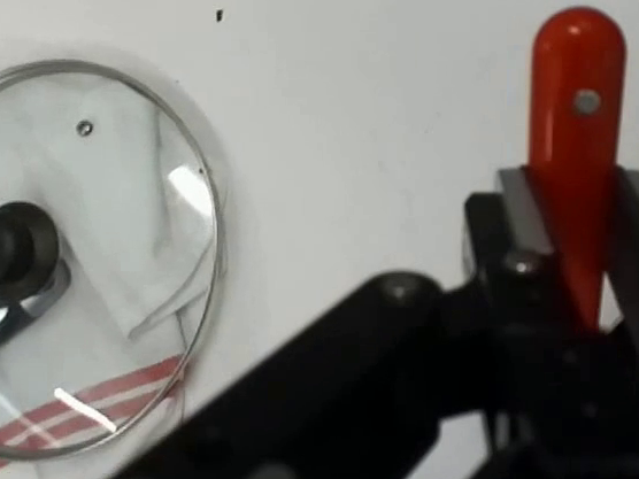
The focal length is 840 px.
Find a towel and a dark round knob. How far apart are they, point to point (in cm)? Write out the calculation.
Towel: pixel (64, 143), depth ≈ 52.0 cm
Dark round knob: pixel (8, 238), depth ≈ 47.2 cm
Gap in the image plane ≈ 5.4 cm
Depth gap = 52.0 - 47.2 = 4.8 cm
Distance = √(gap in the image plane² + depth gap²) = √(5.4² + 4.8²) = 7.2 cm
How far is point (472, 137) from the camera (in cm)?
46.4
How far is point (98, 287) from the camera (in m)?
0.505
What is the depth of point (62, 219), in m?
0.509
